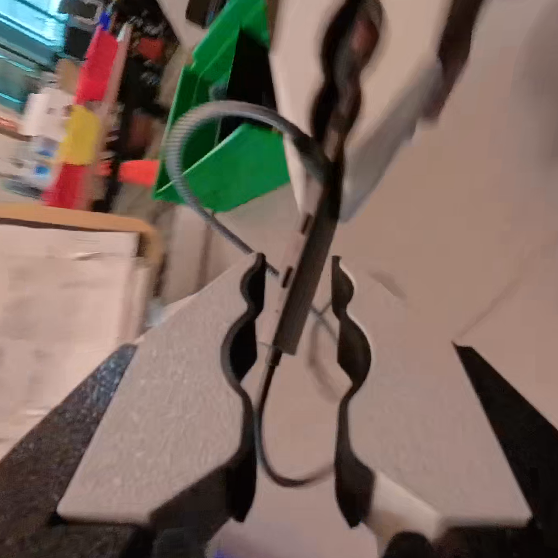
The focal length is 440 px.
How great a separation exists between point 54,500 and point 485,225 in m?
0.29

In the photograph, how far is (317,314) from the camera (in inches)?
16.19

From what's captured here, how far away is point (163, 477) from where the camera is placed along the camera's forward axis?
67 millimetres

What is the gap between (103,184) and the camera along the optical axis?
207.4cm

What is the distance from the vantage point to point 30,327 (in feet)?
1.75

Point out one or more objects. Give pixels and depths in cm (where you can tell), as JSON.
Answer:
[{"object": "green bin", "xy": [224, 172], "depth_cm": 52.1}, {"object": "hub", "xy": [308, 281], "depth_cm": 16.2}, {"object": "cable", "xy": [176, 159]}]

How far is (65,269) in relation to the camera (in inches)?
22.32

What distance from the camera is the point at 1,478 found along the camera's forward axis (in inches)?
2.68

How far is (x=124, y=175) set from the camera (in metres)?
3.65

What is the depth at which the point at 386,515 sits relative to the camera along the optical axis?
6.6 centimetres

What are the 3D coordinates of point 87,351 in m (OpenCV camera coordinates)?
(-0.223, 0.087, 0.524)

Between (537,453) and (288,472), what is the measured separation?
34.2cm

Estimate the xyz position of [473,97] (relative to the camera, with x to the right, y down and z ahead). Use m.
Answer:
(0.142, -0.131, 0.327)
